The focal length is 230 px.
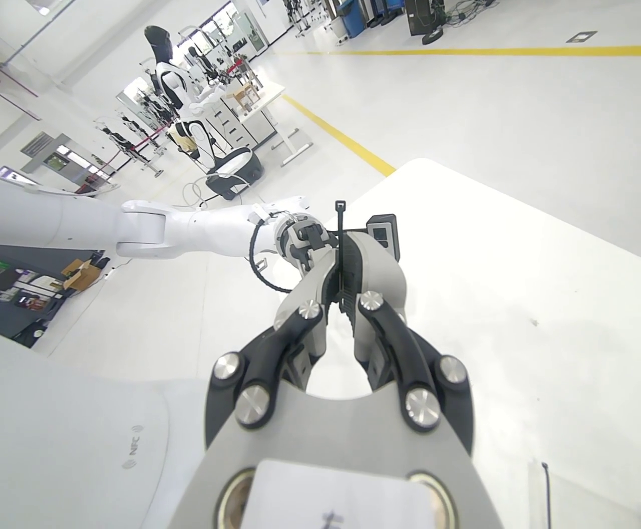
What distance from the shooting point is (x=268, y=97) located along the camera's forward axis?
7.743ft

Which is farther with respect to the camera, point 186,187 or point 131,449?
point 186,187

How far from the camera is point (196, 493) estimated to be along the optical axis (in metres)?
0.047

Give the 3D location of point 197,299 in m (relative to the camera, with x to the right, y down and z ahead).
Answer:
(-1.316, 0.485, 2.057)

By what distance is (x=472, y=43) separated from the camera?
7.450 feet

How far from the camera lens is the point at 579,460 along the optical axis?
264 millimetres

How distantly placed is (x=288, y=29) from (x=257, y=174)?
231.50 inches

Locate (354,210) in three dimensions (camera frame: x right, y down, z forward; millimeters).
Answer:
(46, -113, 692)

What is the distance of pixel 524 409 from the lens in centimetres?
30.9

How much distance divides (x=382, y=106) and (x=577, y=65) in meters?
1.514

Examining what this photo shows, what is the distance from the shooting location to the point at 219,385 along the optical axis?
6.4 cm

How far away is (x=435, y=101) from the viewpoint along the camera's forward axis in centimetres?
202.9

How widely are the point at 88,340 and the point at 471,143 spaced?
4321mm

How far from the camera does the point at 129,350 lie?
207.6 cm

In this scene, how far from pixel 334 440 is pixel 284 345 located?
0.030 m

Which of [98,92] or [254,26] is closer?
[98,92]

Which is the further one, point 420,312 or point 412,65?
point 412,65
